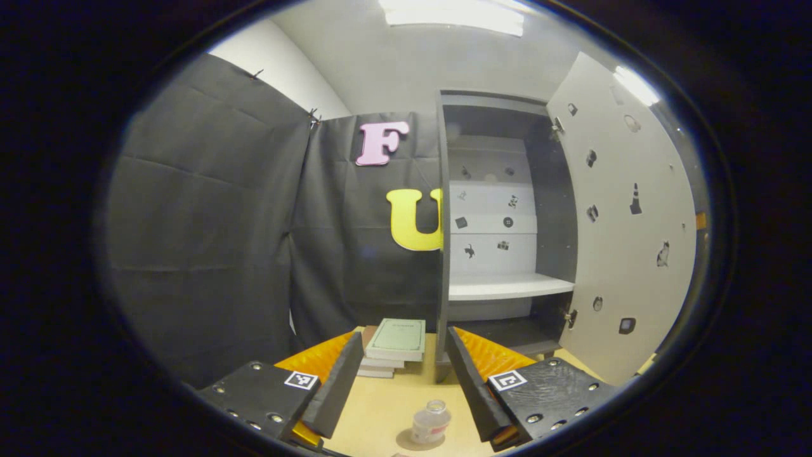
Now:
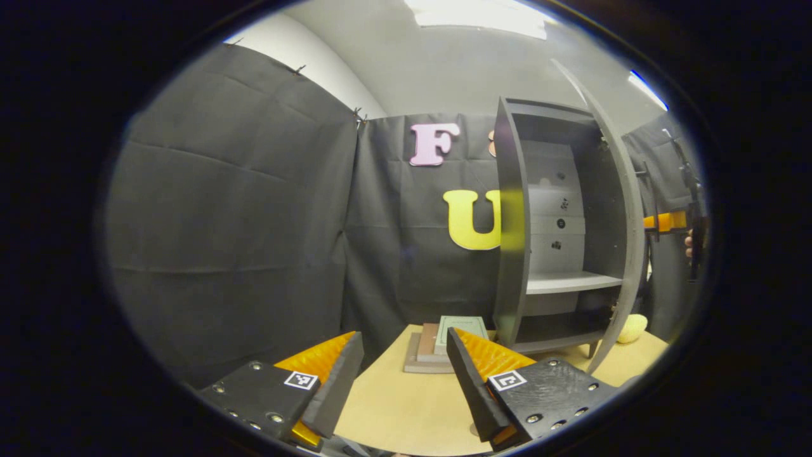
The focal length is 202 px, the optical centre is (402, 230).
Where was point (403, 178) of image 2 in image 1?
[348, 178]
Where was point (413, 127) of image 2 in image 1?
[363, 126]
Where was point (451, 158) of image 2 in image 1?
[398, 157]
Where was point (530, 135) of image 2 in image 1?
[478, 129]
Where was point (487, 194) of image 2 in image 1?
[432, 193]
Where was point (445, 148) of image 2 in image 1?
[392, 147]
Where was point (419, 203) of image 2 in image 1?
[362, 203]
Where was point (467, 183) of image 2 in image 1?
[412, 181]
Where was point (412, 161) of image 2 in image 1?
[358, 161]
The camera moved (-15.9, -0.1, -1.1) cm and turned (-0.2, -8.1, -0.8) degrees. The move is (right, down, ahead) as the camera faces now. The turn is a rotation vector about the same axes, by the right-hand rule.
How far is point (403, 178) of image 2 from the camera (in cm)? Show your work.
Same point in image 1: (348, 178)
Lens distortion: too large to triangulate
Depth by eye: about 118.1 cm
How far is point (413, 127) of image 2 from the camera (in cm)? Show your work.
Same point in image 1: (363, 126)
Lens distortion: too large to triangulate
Depth by eye: about 123.7 cm
